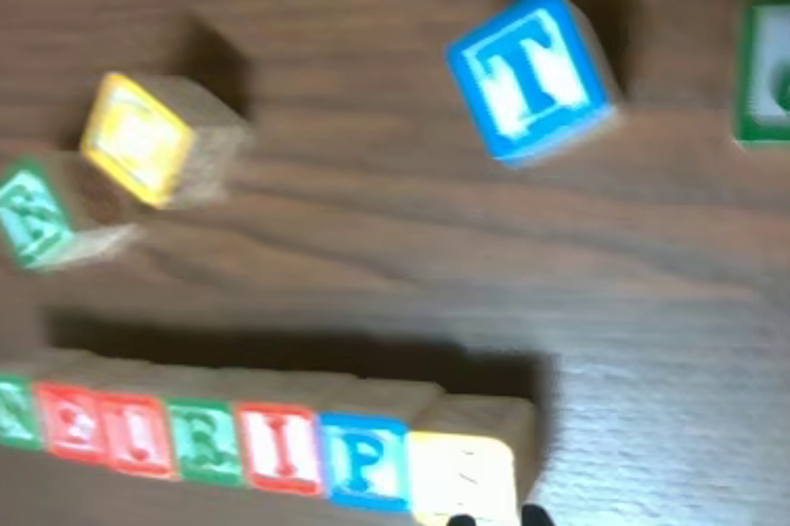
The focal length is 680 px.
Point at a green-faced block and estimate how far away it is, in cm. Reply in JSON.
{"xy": [202, 415], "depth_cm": 22.1}
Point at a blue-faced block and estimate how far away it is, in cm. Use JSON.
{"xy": [529, 59], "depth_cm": 15.8}
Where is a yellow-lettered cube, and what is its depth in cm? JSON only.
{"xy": [472, 436], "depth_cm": 18.9}
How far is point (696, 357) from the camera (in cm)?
19.2
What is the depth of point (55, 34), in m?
0.241
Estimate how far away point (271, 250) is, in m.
0.232
